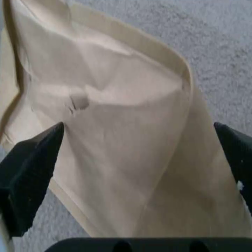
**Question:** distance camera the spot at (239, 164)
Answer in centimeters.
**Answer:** approximately 9.7 centimeters

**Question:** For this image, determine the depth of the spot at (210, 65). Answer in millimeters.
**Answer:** approximately 173 millimeters

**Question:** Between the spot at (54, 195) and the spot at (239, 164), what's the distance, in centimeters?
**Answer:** approximately 13.1 centimeters

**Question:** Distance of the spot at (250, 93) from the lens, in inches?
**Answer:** approximately 6.3 inches

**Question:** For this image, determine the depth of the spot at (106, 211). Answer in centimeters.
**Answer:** approximately 13.5 centimeters

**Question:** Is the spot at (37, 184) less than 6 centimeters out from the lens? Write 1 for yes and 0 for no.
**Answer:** 0

